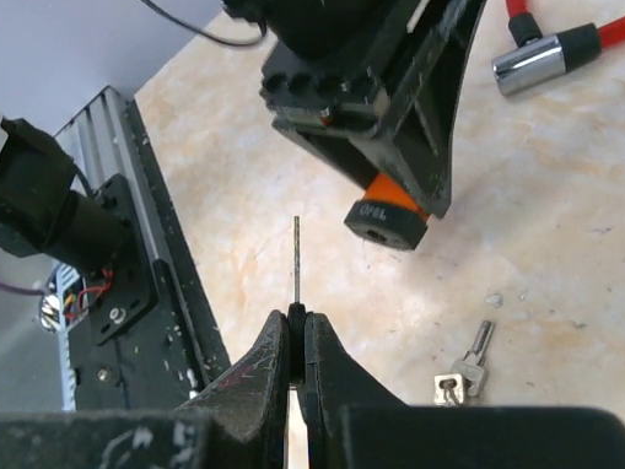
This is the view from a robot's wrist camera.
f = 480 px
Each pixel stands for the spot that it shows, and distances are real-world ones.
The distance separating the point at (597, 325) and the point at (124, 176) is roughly 477 millimeters.
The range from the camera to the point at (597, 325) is 229 millimeters.
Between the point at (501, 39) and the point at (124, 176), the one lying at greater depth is the point at (124, 176).
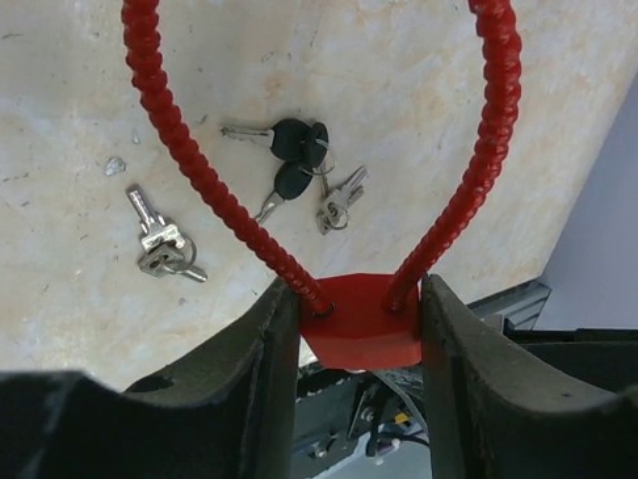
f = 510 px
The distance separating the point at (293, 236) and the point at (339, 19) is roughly 128 millimeters.
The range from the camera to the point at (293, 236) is 316 millimeters.
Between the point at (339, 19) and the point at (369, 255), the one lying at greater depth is the point at (369, 255).
